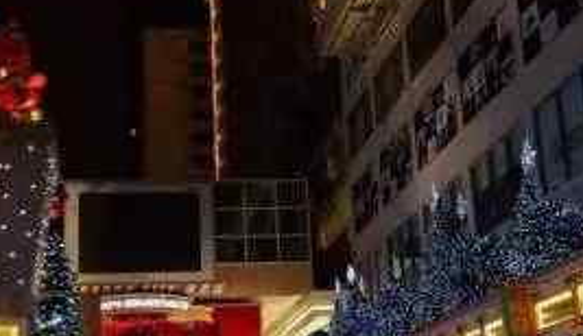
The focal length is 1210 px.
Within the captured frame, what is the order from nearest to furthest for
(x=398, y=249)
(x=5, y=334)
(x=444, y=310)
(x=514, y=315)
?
(x=5, y=334) < (x=514, y=315) < (x=444, y=310) < (x=398, y=249)

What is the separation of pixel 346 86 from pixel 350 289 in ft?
45.6

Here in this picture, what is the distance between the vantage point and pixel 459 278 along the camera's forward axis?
80.8 feet

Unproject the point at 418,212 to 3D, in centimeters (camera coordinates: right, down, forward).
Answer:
(394, 138, 3768)

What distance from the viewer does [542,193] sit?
2556cm

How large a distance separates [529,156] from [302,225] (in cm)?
2923

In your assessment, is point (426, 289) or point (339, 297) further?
point (339, 297)

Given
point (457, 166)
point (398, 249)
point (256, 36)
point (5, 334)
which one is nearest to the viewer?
point (5, 334)

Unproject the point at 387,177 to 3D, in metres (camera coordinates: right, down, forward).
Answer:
(3.35, 0.33, 42.13)

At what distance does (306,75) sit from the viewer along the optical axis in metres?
57.3

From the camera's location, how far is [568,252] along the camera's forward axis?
801 inches

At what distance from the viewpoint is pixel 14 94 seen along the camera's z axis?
19421 millimetres

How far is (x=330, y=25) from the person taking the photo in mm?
45752

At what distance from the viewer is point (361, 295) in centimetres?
3544

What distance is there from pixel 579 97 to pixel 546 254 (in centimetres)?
450

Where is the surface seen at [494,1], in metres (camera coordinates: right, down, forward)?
(4.88, -4.01, 28.79)

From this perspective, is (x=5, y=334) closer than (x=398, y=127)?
Yes

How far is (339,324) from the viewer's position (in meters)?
36.6

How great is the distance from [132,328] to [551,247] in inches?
1467

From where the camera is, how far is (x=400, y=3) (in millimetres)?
39086

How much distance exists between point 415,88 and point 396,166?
4.19 meters

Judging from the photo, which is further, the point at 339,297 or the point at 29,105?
the point at 339,297

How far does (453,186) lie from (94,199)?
18.2m
